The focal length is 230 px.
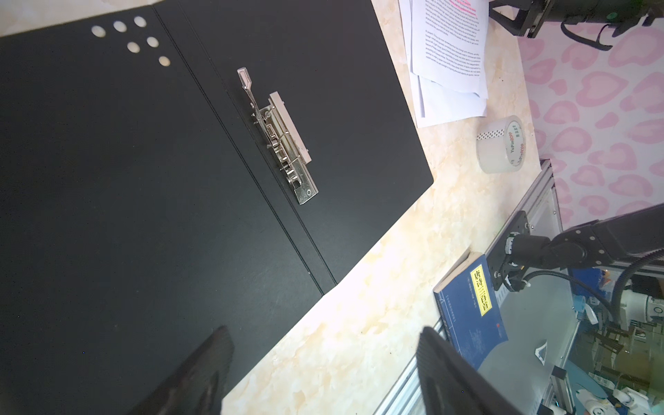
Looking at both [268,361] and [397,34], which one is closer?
[268,361]

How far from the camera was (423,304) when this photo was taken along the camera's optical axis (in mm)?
380

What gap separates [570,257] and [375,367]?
389 mm

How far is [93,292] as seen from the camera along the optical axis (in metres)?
0.176

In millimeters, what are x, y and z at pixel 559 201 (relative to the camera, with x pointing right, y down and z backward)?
(692, -17, -683)

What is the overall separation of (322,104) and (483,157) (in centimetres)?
35.8

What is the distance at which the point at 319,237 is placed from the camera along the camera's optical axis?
275 millimetres

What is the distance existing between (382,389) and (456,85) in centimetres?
47.9

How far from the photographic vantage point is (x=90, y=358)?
0.177m

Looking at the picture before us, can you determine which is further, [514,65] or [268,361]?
[514,65]

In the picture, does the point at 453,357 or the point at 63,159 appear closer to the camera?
the point at 453,357

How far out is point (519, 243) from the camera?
481 mm

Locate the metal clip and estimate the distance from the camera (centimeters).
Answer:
(284, 144), 23.4 centimeters

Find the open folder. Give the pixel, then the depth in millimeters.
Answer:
(144,161), 191 millimeters

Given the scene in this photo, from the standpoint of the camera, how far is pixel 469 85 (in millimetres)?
434

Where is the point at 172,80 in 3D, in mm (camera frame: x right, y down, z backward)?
(-130, -101, -199)

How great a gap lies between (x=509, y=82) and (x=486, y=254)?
14.31 inches

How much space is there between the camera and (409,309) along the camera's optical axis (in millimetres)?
363

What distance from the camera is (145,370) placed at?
0.637 ft
